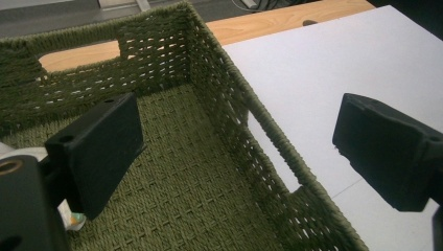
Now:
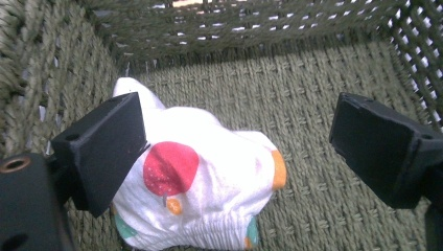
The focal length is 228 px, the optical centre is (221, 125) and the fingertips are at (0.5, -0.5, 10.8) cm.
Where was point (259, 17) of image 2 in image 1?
[87, 82]
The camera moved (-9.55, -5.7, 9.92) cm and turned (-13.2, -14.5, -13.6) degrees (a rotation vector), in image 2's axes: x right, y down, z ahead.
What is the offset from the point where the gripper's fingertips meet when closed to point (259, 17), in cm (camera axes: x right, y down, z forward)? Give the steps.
In image 1: (87, 82)
Lens distortion: small
Without the rotation = (87, 82) rotated by (13.2, 14.5, 13.6) degrees = (167, 8)
Shift in x = 167 − 259 = -92 px
Pixels from centre = 167 − 221 = -54 px
Depth = (focal length × move right − pixels from centre × move ahead) ÷ shift = (228 × (-9.55) − (-54) × 9.92) ÷ (-92) = (-2177.4 − (-535.68)) ÷ (-92) = -1641.72 ÷ (-92) = 17.8 cm
Right of the camera = (x − centre x) × depth ÷ focal length = (259 − 221) × 17.8 ÷ 228 = 3.0 cm
Down from the camera = (y − centre y) × depth ÷ focal length = (17 − 125) × 17.8 ÷ 228 = -8.4 cm
From the fingertips = (right, down, depth) − fingertips = (3.0, -8.4, 17.8) − (0.5, -0.5, 10.8) = (2.5, -7.9, 7.0) cm
Would closing now pinch that exact spot? no
